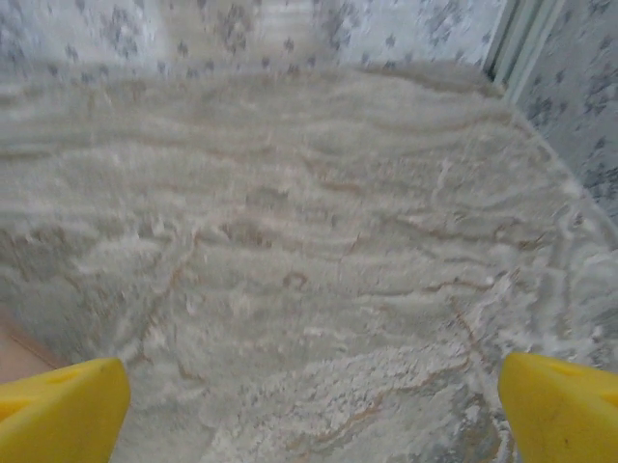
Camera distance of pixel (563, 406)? 0.073 metres or so.
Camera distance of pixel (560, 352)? 0.204 metres or so.
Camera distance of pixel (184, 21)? 0.347 metres or so.
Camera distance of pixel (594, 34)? 0.349 metres or so.
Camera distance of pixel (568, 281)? 0.233 metres or so.
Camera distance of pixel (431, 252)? 0.248 metres or so.
